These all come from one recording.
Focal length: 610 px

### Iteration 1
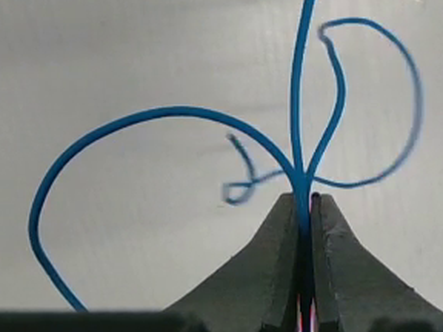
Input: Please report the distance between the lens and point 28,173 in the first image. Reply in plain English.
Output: The depth of point 28,173 in the first image is 273 millimetres.

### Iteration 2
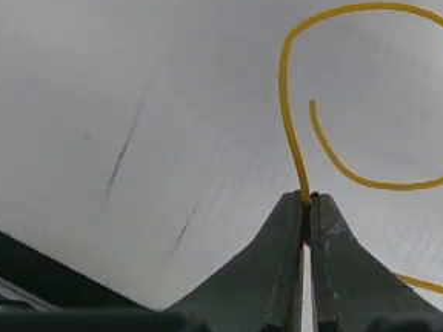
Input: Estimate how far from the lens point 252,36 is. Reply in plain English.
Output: Point 252,36 appears at a camera distance of 263 millimetres.

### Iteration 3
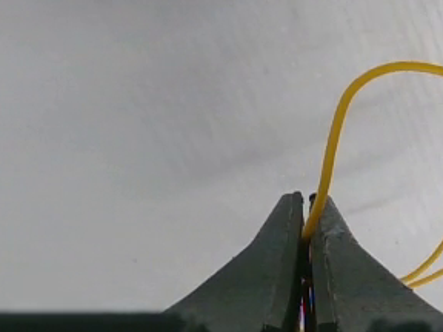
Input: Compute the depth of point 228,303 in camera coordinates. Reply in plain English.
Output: From where the picture was taken, point 228,303 is about 85 millimetres away.
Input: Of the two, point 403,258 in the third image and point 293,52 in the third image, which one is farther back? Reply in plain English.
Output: Of point 403,258 in the third image and point 293,52 in the third image, the one with the larger depth is point 403,258 in the third image.
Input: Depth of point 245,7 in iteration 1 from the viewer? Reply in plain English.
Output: Along the camera's viewing axis, point 245,7 in iteration 1 is 255 millimetres out.
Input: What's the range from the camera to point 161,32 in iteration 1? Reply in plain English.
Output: From where the picture was taken, point 161,32 in iteration 1 is about 257 millimetres away.
